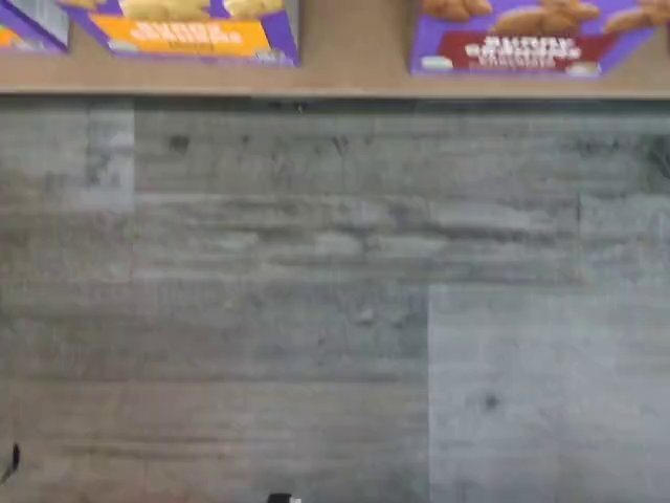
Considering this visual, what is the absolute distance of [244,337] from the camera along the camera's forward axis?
53.1 cm

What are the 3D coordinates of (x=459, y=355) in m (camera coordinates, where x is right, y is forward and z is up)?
(0.096, 0.526, -0.077)

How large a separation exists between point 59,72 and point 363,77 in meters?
0.23

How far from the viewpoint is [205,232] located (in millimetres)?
534

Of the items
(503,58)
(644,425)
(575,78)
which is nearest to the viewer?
(503,58)

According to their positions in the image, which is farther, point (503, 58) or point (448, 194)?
point (448, 194)

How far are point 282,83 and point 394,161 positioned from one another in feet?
0.39

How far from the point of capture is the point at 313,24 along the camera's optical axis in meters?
0.47

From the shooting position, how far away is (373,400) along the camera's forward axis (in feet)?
1.73

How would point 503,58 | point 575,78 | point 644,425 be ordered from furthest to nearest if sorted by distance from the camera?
point 644,425 → point 575,78 → point 503,58

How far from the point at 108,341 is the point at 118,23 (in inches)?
10.26

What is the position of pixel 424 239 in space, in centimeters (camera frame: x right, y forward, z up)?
(6.8, 53.1, 2.0)

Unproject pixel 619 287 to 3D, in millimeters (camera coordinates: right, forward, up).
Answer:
(228, 525, -20)

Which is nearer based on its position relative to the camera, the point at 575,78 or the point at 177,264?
the point at 575,78

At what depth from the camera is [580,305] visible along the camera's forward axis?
52.5cm

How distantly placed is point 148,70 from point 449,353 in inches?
12.73

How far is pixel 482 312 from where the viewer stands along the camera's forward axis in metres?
0.53

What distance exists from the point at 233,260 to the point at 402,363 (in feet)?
0.55

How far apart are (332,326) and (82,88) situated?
266 millimetres

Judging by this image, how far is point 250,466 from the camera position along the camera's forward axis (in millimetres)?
527

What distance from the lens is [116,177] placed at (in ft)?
1.76

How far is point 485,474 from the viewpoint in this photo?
523mm
